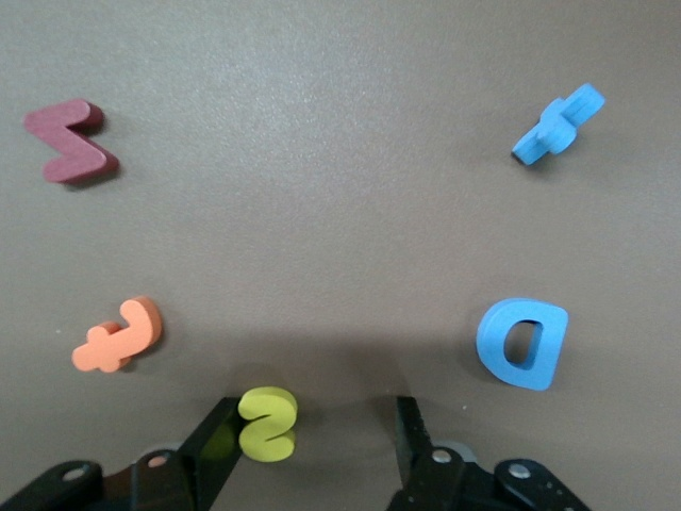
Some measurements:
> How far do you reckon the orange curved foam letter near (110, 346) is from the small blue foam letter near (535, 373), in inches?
5.9 inches
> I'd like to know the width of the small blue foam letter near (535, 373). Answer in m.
0.029 metres
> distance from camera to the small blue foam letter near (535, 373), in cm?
14.5 centimetres
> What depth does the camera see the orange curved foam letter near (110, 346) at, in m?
0.142 metres
